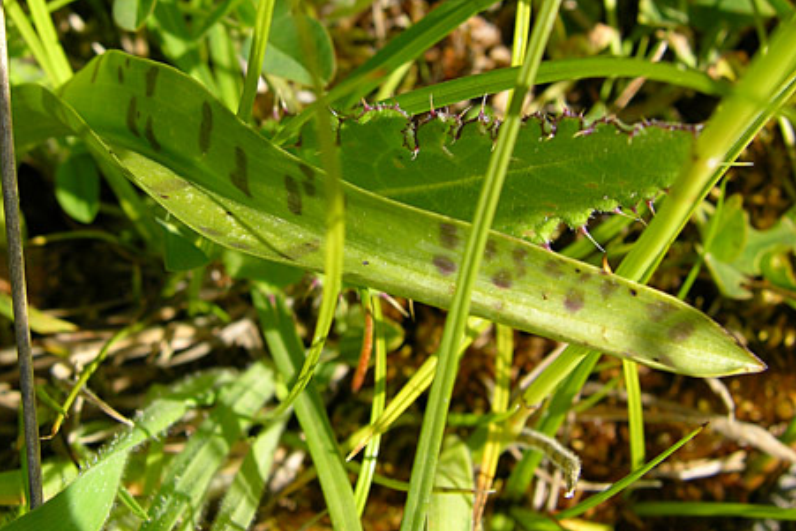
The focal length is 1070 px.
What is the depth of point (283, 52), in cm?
21.5
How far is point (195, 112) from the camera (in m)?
0.163
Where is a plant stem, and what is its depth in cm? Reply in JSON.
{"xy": [2, 136], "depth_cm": 17.3}
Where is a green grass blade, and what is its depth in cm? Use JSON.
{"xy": [477, 239], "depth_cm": 13.9}
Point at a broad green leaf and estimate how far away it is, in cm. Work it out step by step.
Location: (378, 226)
Endpoints: (18, 94), (759, 369)
Span in pixels = sqrt((759 - 18)**2 + (369 - 94)**2) = 790 px
Actual span ~ 11.7 cm
Distance = focal length * actual span / span in pixels = 1070 * 11.7 / 790 = 15.8 cm
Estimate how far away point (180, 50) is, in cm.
21.6
